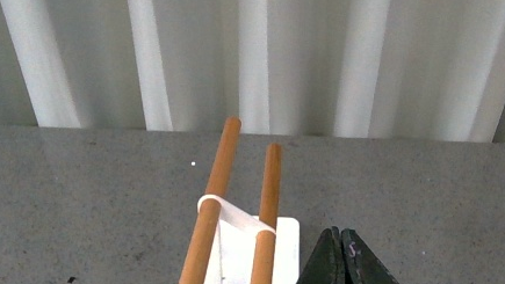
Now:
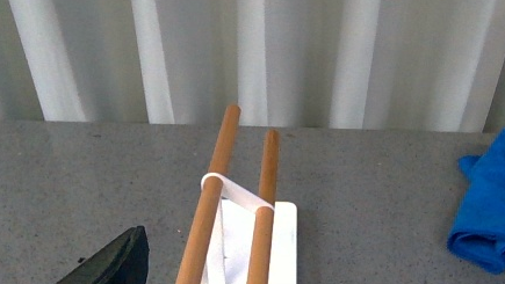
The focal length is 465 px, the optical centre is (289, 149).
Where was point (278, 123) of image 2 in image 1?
[280, 131]
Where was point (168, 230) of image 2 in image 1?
[164, 246]
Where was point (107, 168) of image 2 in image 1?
[101, 178]
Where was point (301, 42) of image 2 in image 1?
[305, 48]
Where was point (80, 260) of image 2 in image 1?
[70, 279]
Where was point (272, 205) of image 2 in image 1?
[273, 228]
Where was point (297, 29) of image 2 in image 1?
[301, 34]
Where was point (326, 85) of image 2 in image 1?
[331, 92]
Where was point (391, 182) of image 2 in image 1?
[398, 196]
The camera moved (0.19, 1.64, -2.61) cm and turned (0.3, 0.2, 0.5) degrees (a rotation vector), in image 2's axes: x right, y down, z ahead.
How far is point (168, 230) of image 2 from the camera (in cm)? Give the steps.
In image 1: (164, 246)
Lens distortion: small
Corrected for the turn = (164, 246) rotated by (-0.3, -0.2, -0.5) degrees = (163, 250)
Parallax in y = 250 - 230 = 20 px
Pixels from centre = 250 - 149 = 101 px
Depth = (focal length * move down - pixels from centre * move ahead) / parallax = (465 * 1.64 - 101 * (-2.61)) / 20 = (762.6 - (-263.61)) / 20 = 1026.21 / 20 = 51.3 cm
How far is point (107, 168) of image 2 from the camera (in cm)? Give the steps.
In image 1: (101, 178)
Lens distortion: small
Corrected for the turn = (101, 178) rotated by (-0.3, -0.2, -0.5) degrees = (99, 182)
Parallax in y = 182 - 168 = 14 px
Pixels from centre = 182 - 149 = 33 px
Depth = (focal length * move down - pixels from centre * move ahead) / parallax = (465 * 1.64 - 33 * (-2.61)) / 14 = (762.6 - (-86.13)) / 14 = 848.73 / 14 = 60.6 cm
